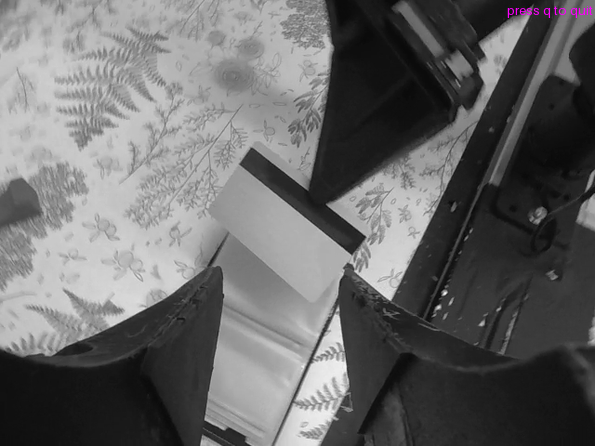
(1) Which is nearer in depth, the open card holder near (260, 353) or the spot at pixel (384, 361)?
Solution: spot at pixel (384, 361)
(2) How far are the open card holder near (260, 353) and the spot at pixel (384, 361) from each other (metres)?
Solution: 0.223
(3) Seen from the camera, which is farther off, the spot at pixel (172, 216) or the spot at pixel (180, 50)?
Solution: spot at pixel (180, 50)
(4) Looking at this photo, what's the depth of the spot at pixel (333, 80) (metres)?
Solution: 0.203
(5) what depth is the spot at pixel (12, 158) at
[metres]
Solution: 0.336
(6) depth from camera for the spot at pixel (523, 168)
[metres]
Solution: 0.380
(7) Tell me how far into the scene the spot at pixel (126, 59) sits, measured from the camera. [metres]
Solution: 0.397
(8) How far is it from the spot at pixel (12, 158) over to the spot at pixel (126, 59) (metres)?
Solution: 0.146
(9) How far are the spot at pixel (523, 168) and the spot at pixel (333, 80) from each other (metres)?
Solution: 0.264
